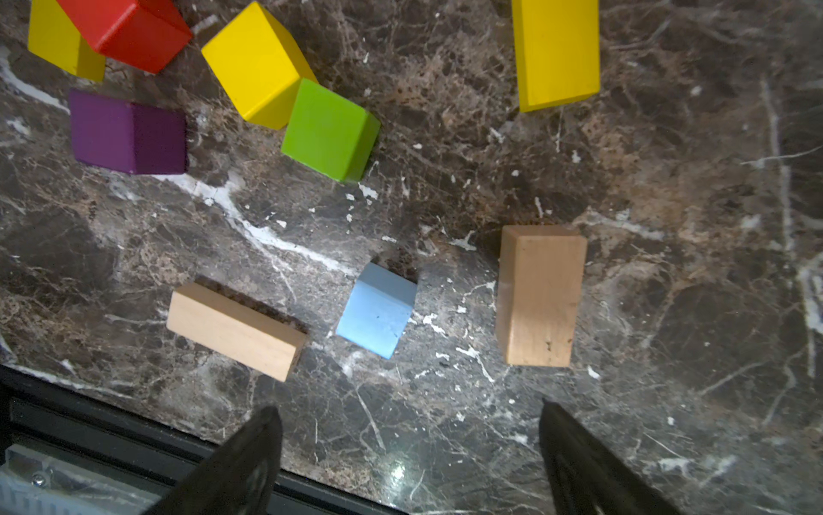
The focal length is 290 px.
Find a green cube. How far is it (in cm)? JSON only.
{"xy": [332, 129], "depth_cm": 11.9}
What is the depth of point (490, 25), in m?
0.132
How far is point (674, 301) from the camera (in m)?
0.156
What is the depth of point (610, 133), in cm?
13.9
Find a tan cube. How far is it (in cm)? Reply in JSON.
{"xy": [541, 251], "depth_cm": 12.5}
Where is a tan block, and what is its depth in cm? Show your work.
Pixel: (207, 317)
Endpoints: (171, 301), (295, 358)
Span in the image = sqrt((295 - 171)^2 + (358 - 301)^2) = 136 px
Real span ≈ 7.6 cm
Distance from the camera = focal length * real span / span in the image = 290 * 7.6 / 136 = 16.2 cm
